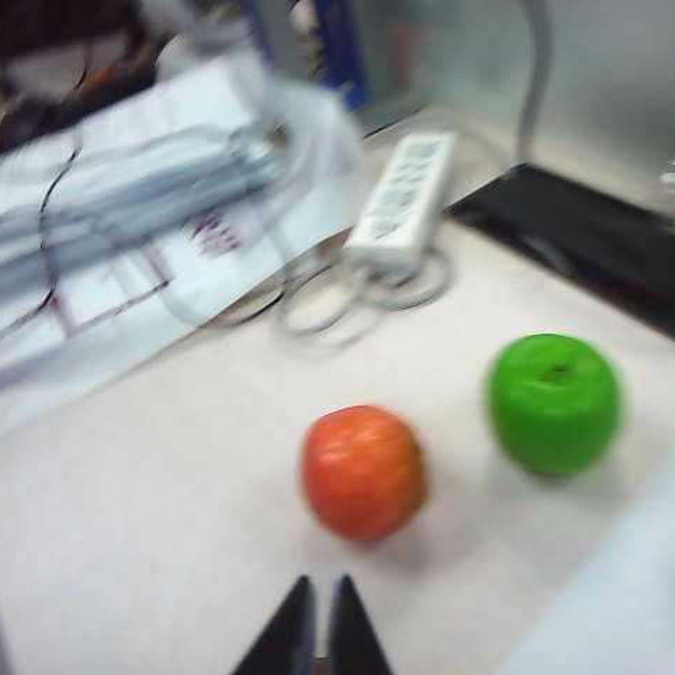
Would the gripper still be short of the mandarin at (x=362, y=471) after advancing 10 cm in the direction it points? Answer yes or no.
yes
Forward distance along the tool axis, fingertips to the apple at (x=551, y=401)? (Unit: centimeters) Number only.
21.2
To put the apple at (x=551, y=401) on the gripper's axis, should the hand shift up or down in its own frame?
down
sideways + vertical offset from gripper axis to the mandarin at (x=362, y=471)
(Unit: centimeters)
0.6 to the left / 15.1 down
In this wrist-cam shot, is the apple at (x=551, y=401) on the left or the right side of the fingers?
right
